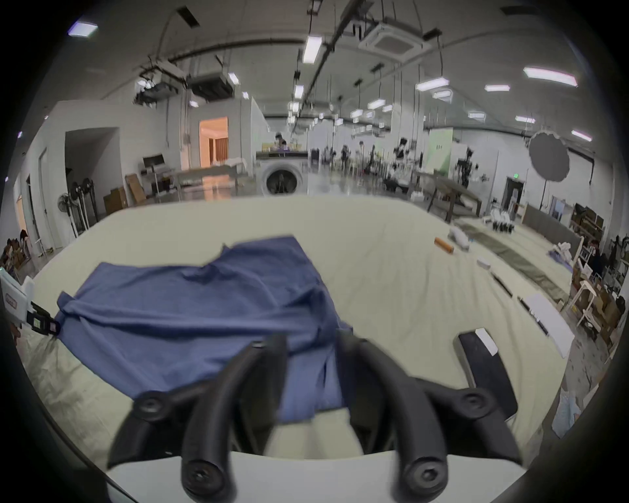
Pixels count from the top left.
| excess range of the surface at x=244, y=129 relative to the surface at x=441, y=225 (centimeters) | 469.5 |
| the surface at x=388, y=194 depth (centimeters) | 434.0 |
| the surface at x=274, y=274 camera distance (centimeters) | 33.0 |
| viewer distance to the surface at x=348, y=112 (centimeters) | 678.2 |
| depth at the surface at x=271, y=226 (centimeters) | 57.5 |
